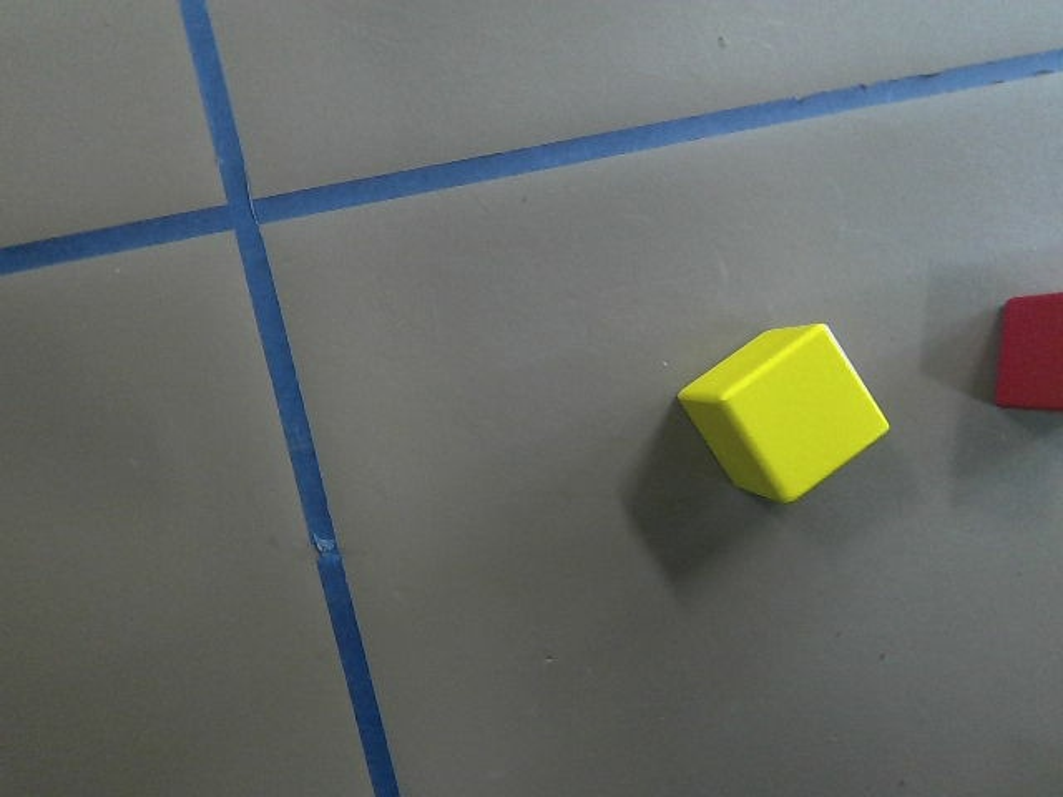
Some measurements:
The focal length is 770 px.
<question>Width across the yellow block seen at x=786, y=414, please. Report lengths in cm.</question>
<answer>6.3 centimeters</answer>
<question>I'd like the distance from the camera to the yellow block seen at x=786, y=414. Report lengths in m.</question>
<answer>0.281 meters</answer>
